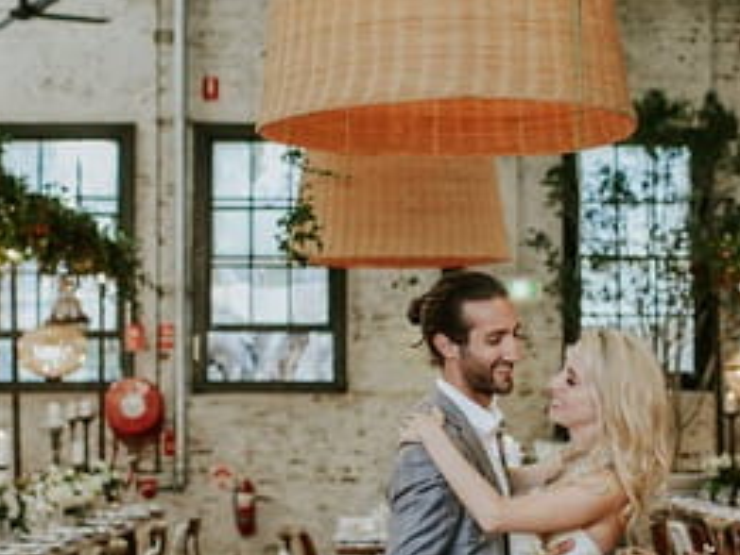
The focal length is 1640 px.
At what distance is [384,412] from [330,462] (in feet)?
2.20

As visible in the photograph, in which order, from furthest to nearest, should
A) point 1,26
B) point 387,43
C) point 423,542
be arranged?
point 1,26 > point 423,542 > point 387,43

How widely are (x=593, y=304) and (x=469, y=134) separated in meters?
12.2

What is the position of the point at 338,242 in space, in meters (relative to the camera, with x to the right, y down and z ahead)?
(-0.10, -0.12, 5.47)

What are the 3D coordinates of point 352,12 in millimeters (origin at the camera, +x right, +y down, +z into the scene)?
(-21, -337, 2115)

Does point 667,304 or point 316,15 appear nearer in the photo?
point 316,15

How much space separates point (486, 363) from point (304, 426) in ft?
37.2

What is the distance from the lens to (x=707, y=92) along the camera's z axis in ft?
49.4

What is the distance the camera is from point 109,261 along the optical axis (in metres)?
12.7

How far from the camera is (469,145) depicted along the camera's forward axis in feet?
8.91

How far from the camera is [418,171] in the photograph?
18.4 ft

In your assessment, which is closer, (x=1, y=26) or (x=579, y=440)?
(x=579, y=440)

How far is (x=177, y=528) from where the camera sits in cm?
1313

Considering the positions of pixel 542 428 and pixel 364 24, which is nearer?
pixel 364 24

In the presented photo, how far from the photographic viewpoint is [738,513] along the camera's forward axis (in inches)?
460

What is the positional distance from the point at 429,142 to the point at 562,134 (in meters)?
0.22

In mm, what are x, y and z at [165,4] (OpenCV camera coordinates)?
(-1859, -2498, 15325)

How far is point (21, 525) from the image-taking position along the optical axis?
9.56m

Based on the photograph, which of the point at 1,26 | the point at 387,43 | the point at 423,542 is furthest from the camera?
the point at 1,26

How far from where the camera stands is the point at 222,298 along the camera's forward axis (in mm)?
15100

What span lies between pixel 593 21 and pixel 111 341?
44.1 ft

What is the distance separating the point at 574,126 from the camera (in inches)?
103

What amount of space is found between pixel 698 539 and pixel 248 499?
5088mm
